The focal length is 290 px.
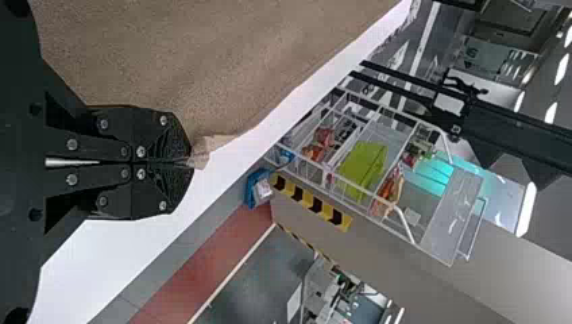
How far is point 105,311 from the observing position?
1.652 meters

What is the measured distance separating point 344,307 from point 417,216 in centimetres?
913.3

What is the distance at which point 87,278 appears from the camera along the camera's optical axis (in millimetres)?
371

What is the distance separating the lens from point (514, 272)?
2.011 m

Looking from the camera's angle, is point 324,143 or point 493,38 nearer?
point 324,143

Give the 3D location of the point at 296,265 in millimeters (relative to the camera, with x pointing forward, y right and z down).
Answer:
(5231, 101, 1868)

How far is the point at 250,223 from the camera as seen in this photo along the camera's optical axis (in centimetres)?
276.4

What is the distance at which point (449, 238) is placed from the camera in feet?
5.664

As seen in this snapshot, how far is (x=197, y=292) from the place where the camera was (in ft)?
8.217

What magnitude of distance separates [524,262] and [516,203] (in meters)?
0.586

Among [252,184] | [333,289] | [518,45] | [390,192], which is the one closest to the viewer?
[390,192]

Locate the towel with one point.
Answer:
(203, 66)

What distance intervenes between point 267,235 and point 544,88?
8.556 m

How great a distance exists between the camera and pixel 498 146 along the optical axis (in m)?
2.014

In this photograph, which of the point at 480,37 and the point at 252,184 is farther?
the point at 480,37

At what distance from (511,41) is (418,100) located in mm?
10266

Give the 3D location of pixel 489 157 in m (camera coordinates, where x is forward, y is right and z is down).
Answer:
(2.116, 1.446, -0.026)

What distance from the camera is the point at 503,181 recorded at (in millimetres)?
2551
